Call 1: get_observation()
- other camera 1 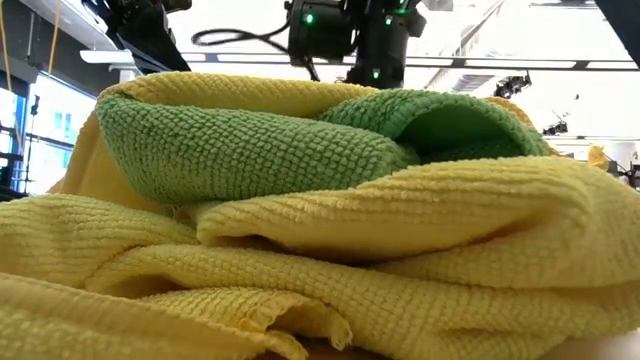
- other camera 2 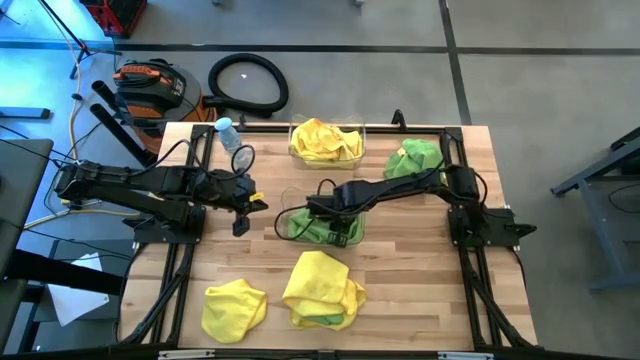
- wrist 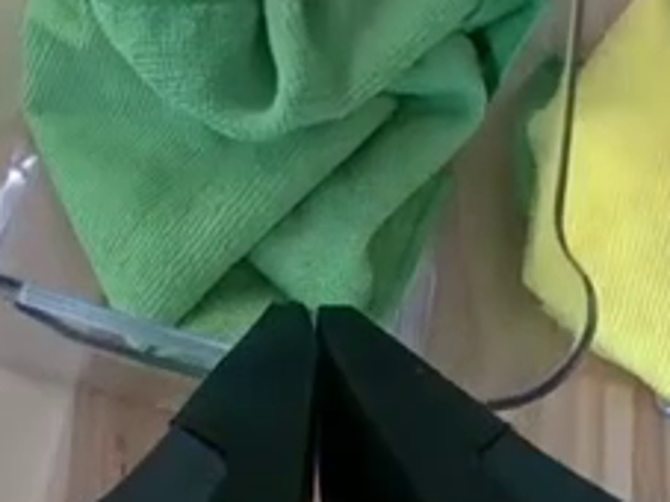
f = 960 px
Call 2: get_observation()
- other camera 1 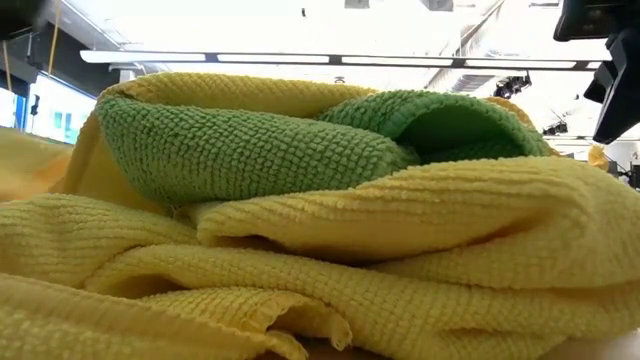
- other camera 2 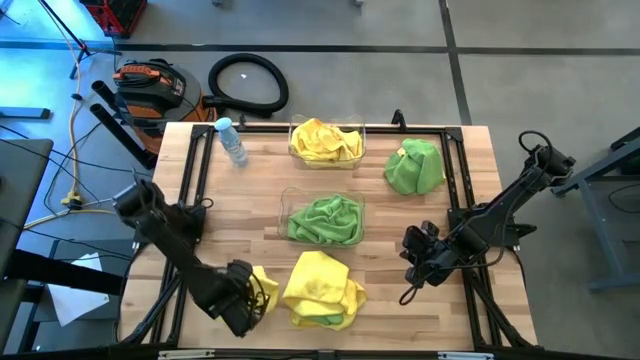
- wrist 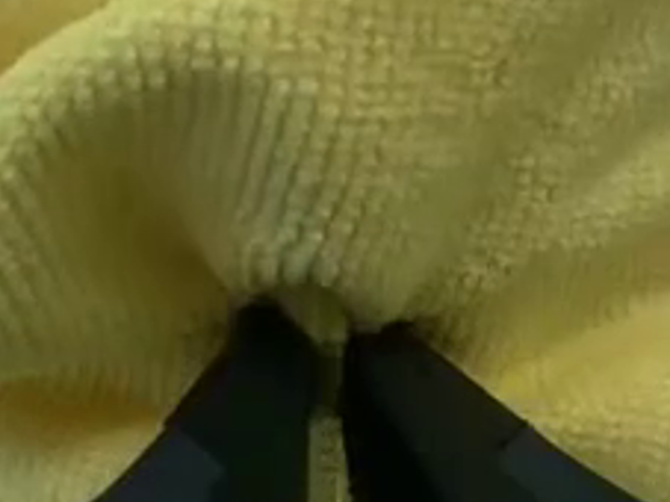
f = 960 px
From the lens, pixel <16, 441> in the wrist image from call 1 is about 275 millimeters away.
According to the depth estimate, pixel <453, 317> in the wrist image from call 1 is 319 millimeters from the camera.
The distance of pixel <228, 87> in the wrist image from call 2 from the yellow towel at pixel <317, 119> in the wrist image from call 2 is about 8 millimeters.
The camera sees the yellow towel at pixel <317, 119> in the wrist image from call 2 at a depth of 85 millimeters.
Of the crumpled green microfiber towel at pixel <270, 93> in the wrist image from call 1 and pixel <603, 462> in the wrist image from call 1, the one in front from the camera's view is the crumpled green microfiber towel at pixel <270, 93> in the wrist image from call 1.
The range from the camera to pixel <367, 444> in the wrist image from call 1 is 79 millimeters.
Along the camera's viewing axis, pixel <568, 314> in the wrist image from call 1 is 307 millimeters out.
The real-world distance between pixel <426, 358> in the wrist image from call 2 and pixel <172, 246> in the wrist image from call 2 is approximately 27 millimeters.
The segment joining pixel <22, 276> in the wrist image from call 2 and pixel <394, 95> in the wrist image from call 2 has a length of 39 millimeters.
